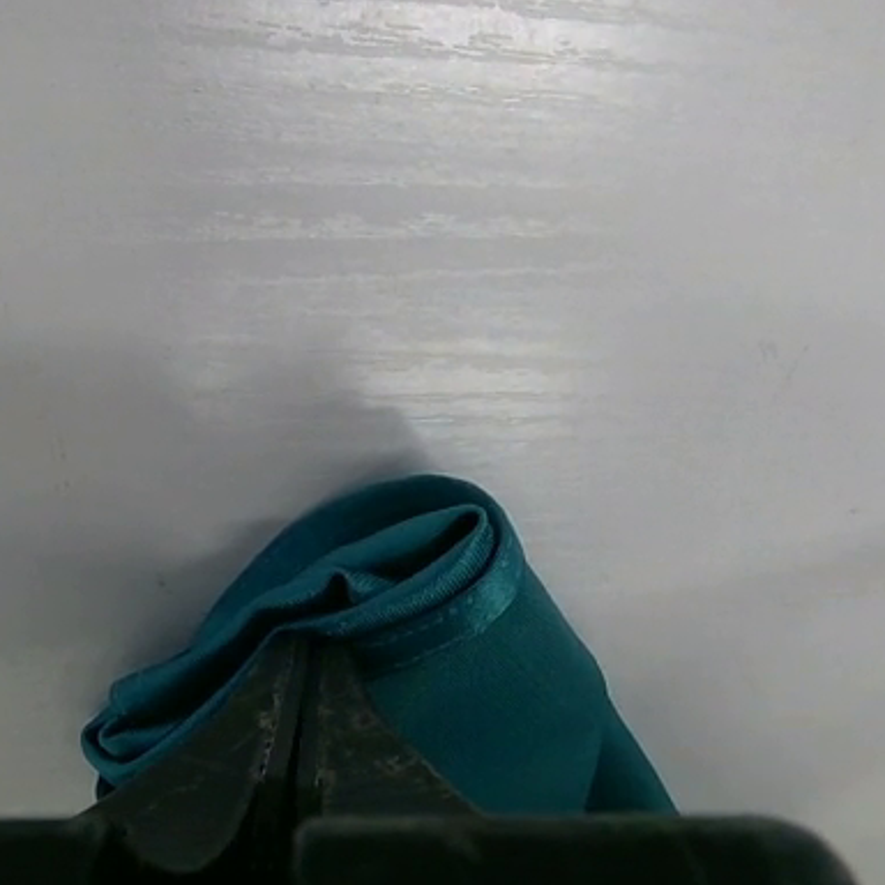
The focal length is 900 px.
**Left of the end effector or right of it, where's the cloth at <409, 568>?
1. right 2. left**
1

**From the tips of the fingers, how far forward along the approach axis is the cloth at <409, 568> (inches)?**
0.5 inches

